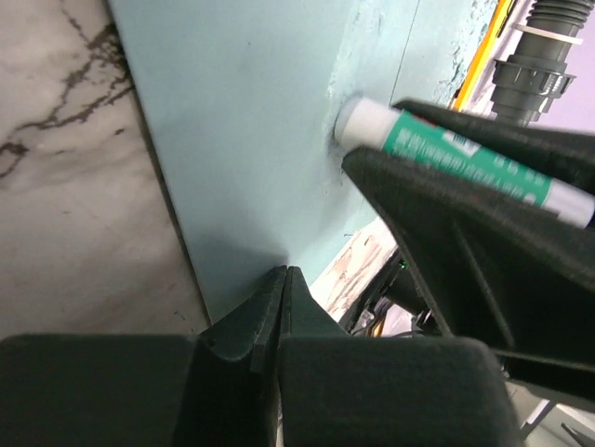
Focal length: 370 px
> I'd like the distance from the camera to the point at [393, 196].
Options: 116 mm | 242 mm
116 mm
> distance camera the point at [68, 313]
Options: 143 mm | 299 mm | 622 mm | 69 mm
69 mm
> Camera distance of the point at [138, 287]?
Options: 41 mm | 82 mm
82 mm
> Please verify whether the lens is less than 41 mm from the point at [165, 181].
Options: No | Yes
No
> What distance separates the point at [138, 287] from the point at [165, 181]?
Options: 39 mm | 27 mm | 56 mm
27 mm
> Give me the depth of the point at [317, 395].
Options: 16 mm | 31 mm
31 mm
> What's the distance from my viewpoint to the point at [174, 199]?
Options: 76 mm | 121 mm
76 mm
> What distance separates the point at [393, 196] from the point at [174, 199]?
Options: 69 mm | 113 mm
69 mm
